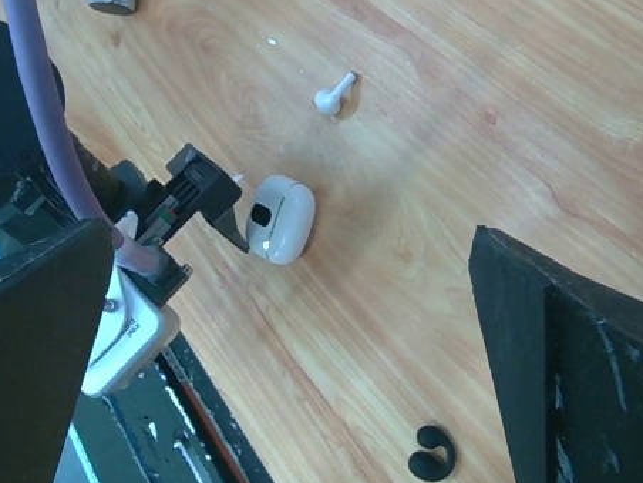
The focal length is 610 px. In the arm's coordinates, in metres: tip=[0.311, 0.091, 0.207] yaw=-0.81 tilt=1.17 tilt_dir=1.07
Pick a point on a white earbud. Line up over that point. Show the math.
White earbud: at (329, 97)
Going straight down, the gripper lands at: (534, 260)
Offset right in the image ≈ -0.114 m
Offset up in the image ≈ 0.103 m
Image right, in the arm's axes = (cos(yaw), sin(yaw)) = (cos(-0.81), sin(-0.81)) = (0.689, -0.724)
Image up, in the arm's axes = (-sin(yaw), cos(yaw)) = (0.724, 0.689)
Move = offset right · image right + offset up · image up = -0.114 · (0.689, -0.724) + 0.103 · (0.724, 0.689) = (-0.004, 0.154) m
Target = tip + move = (0.311, 0.091) + (-0.004, 0.154) = (0.307, 0.245) m
Distance to move = √((-0.004)² + 0.154²) = 0.154 m
Lined up to begin with (within 0.02 m)? 0.154 ≥ 0.02, so no
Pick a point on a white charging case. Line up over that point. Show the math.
White charging case: at (282, 210)
Going straight down, the gripper lands at: (534, 260)
Offset right in the image ≈ -0.146 m
Offset up in the image ≈ 0.035 m
Image right, in the arm's axes = (cos(yaw), sin(yaw)) = (cos(-0.81), sin(-0.81)) = (0.689, -0.724)
Image up, in the arm's axes = (-sin(yaw), cos(yaw)) = (0.724, 0.689)
Move = offset right · image right + offset up · image up = -0.146 · (0.689, -0.724) + 0.035 · (0.724, 0.689) = (-0.075, 0.130) m
Target = tip + move = (0.311, 0.091) + (-0.075, 0.130) = (0.236, 0.221) m
Distance to move = √((-0.075)² + 0.130²) = 0.150 m
Lined up to begin with (within 0.02 m)? 0.150 ≥ 0.02, so no
